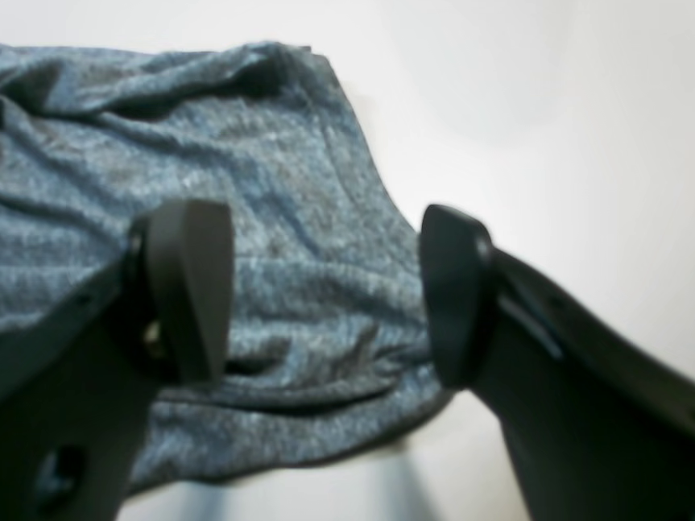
Give me the depth of pixel [218, 10]. Answer: 27.1cm.
Looking at this photo, what's the depth of pixel [76, 2]? Answer: 29.4cm.
Find the distance between pixel [531, 175] and the camera. Answer: 18.7cm.
Pixel [306, 452] — depth? Answer: 13.6cm.
distance from camera to pixel [594, 64]? Answer: 21.7cm.
